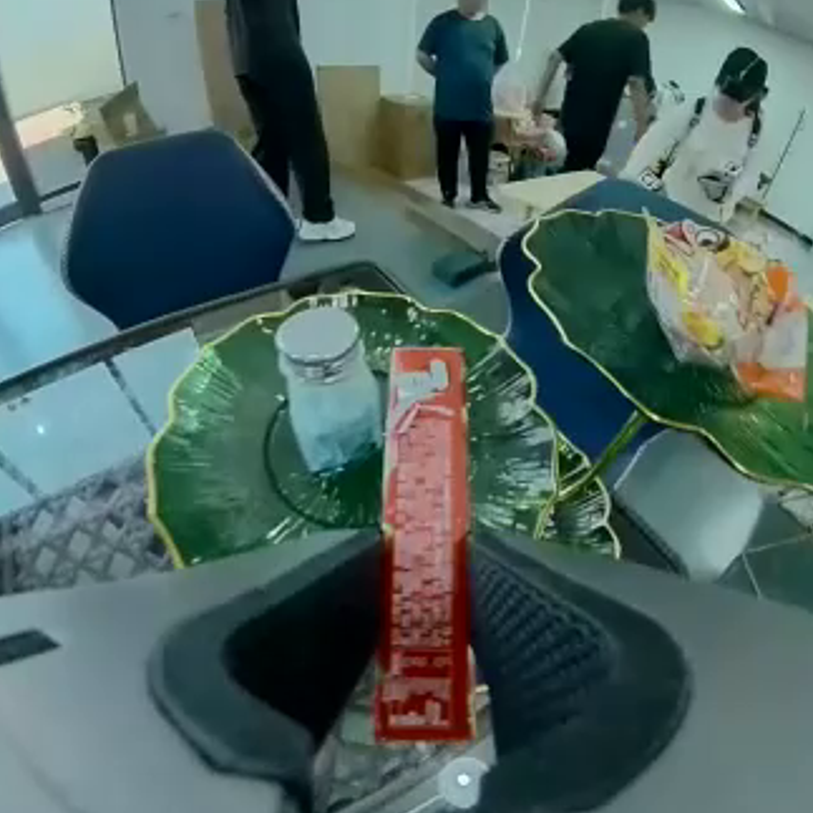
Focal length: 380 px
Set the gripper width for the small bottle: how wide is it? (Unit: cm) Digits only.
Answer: 3.7
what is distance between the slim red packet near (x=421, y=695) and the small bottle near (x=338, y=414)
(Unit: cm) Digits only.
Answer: 10.7
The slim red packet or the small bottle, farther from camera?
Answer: small bottle
